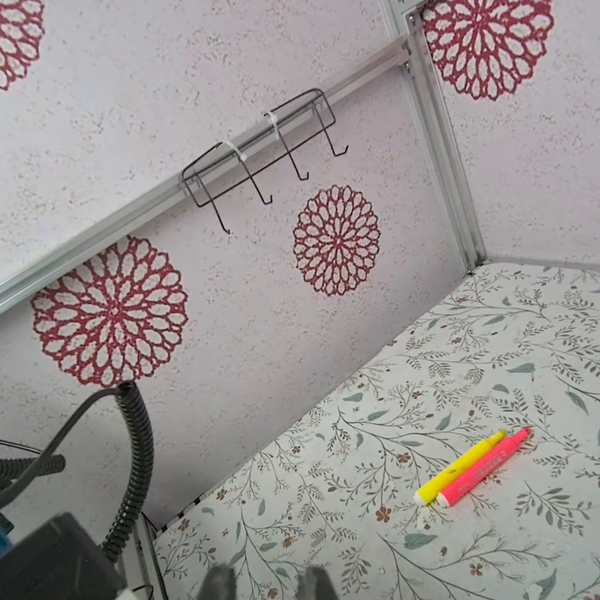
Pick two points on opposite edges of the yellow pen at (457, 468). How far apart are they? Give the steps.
Actual span ~ 12.0 cm
Edge pixels: (417, 502), (503, 430)
Span in pixels = sqrt((503 - 417)**2 + (502 - 430)**2) = 112 px
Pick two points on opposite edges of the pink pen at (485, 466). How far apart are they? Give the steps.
Actual span ~ 12.1 cm
Edge pixels: (441, 503), (529, 430)
Span in pixels = sqrt((529 - 441)**2 + (503 - 430)**2) = 114 px
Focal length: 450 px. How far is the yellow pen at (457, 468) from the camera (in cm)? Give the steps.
Distance from the camera = focal length * actual span / span in pixels = 450 * 12.0 / 112 = 48.2 cm
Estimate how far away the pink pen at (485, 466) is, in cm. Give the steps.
Distance from the camera = focal length * actual span / span in pixels = 450 * 12.1 / 114 = 47.8 cm
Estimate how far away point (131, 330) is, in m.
0.650
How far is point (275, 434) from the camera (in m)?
0.784
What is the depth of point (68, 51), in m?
0.553
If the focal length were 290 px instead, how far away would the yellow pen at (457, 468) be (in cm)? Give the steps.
Distance from the camera = focal length * actual span / span in pixels = 290 * 12.0 / 112 = 31.1 cm
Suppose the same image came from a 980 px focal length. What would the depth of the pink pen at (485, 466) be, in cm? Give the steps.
Distance from the camera = focal length * actual span / span in pixels = 980 * 12.1 / 114 = 104.0 cm
